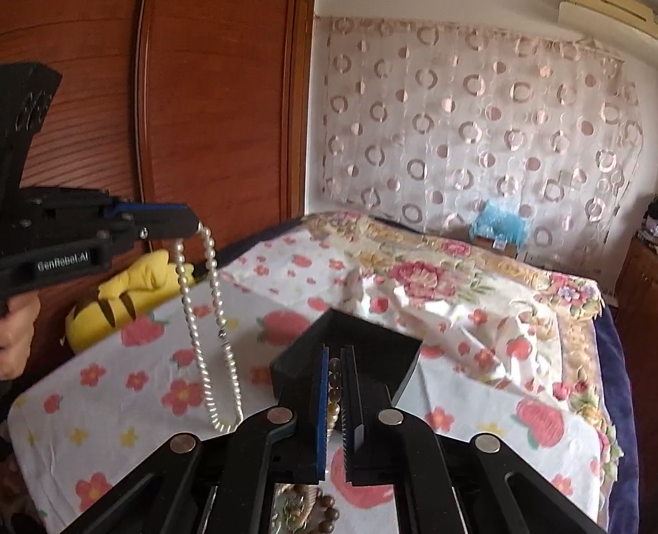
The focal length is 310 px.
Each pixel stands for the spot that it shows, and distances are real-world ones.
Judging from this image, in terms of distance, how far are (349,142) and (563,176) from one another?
4.919 ft

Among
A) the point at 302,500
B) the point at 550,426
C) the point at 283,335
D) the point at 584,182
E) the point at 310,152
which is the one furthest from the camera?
the point at 310,152

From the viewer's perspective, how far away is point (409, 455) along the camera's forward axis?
6.2 centimetres

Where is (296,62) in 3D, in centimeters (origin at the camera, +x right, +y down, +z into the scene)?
(-15.1, -93.4, 118.8)

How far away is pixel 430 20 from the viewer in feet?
4.837

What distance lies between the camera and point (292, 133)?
1313 mm

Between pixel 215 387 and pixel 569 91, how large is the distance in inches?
86.03

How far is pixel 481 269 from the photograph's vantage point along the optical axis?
1189 mm

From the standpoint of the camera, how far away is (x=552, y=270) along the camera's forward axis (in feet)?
5.448

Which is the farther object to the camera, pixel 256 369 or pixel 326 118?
pixel 326 118

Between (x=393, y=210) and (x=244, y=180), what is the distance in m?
1.286

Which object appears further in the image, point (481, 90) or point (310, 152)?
point (310, 152)

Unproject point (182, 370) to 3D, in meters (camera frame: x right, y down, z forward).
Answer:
(-0.189, 0.132, 0.352)

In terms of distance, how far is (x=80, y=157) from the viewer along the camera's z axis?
61.1cm

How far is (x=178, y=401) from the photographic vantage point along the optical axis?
0.308m

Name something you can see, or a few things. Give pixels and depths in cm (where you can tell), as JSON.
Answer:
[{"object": "brown bead bracelet", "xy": [311, 533]}, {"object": "open black box", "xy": [372, 342], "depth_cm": 37.2}, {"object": "wooden wardrobe", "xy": [215, 90], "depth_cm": 91.1}]

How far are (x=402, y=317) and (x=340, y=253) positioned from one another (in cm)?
43.9

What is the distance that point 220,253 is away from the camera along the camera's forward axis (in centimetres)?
110.8
